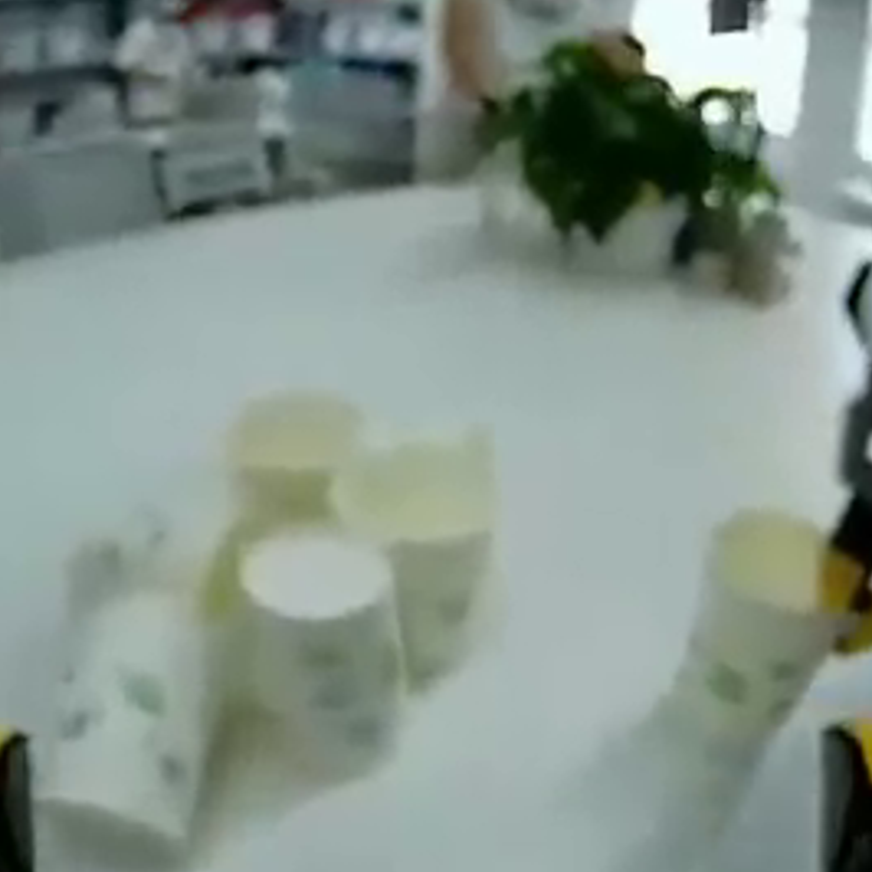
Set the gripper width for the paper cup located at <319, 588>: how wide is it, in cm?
Something like 5.6 cm.

